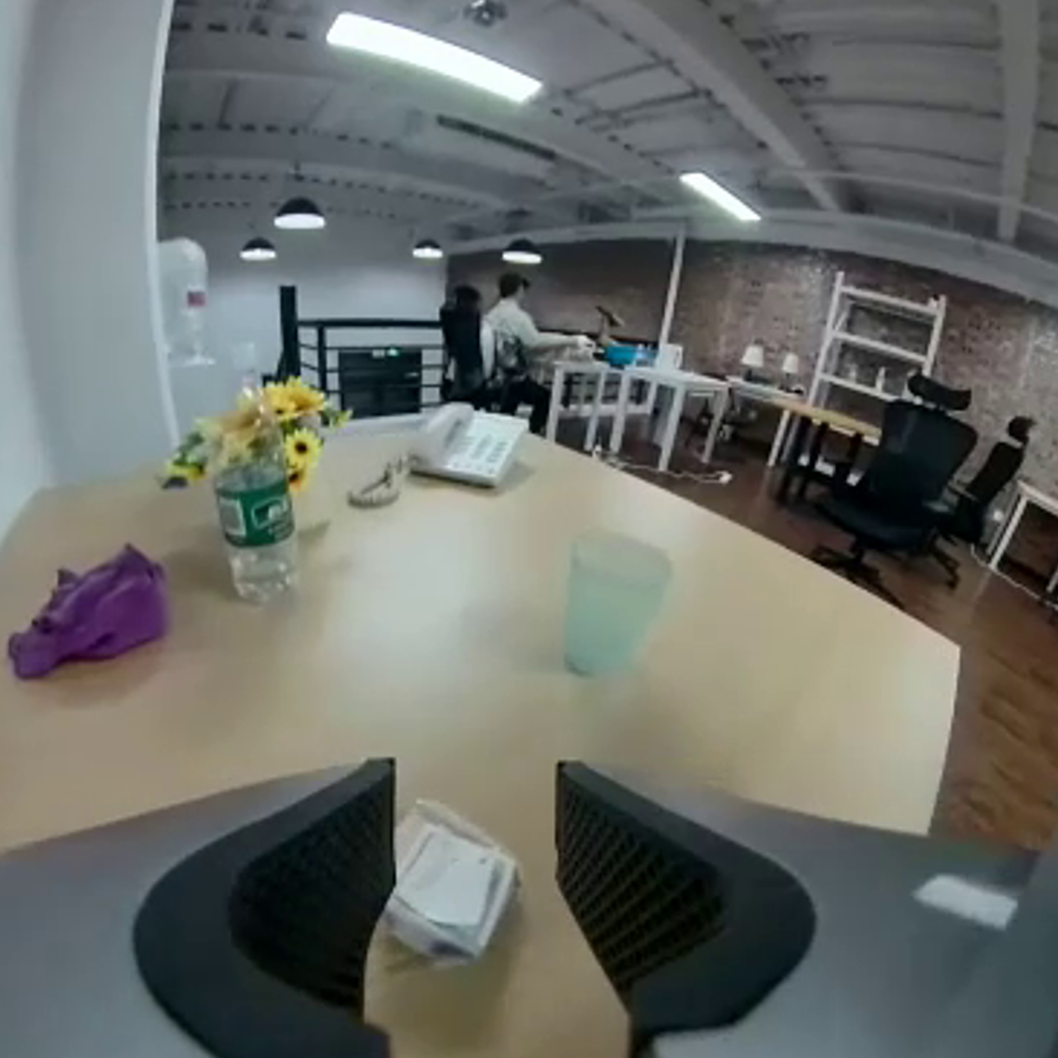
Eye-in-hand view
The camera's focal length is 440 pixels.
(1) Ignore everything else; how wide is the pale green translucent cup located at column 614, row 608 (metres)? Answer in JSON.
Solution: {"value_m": 0.067}
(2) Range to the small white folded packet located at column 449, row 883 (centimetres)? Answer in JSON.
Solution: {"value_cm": 17.2}
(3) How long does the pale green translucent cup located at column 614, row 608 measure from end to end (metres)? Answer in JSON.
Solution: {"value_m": 0.108}
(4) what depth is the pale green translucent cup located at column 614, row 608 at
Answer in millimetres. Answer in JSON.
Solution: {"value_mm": 299}
